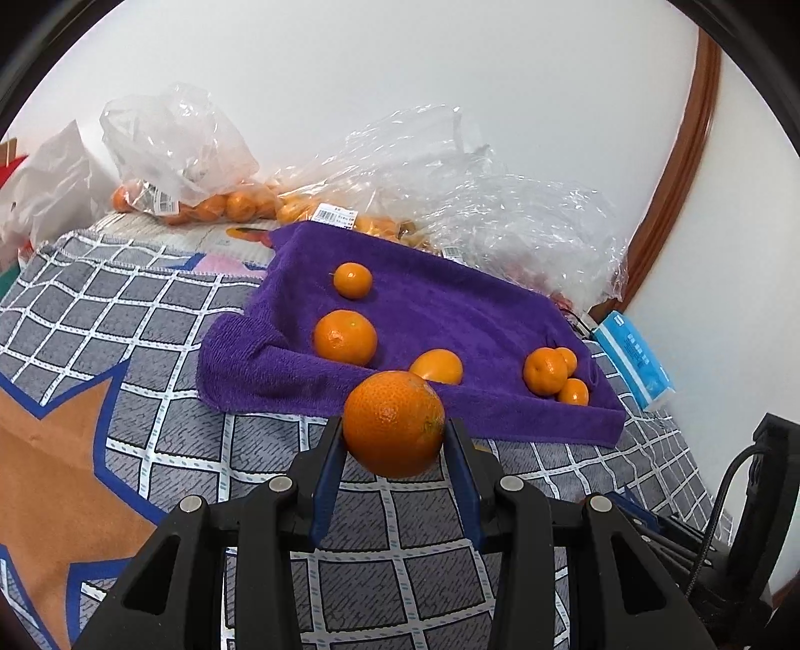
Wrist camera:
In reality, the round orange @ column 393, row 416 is 3.6 centimetres wide.
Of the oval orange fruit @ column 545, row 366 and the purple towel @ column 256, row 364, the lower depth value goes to the purple towel.
